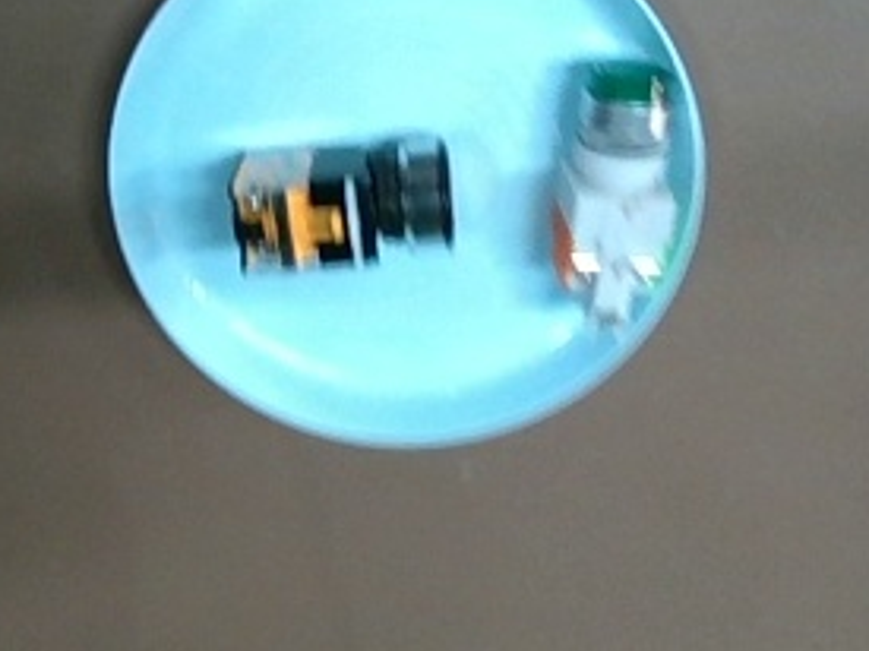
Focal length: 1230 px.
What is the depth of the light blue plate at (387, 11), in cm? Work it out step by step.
Physical size: about 18.6 cm
Edges: (109, 167), (706, 167)
Size in pixels = 706 - 109 = 597 px
Depth = focal length * physical size / size in pixels = 1230 * 18.6 / 597 = 38.3 cm
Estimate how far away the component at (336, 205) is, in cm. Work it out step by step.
Physical size: about 6.6 cm
Edges: (232, 216), (449, 194)
Size in pixels = sqrt((449 - 232)^2 + (216 - 194)^2) = 218 px
Depth = focal length * physical size / size in pixels = 1230 * 6.6 / 218 = 37.2 cm
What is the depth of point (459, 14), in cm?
37.3
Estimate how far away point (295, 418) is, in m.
0.42
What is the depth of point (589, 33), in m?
0.37
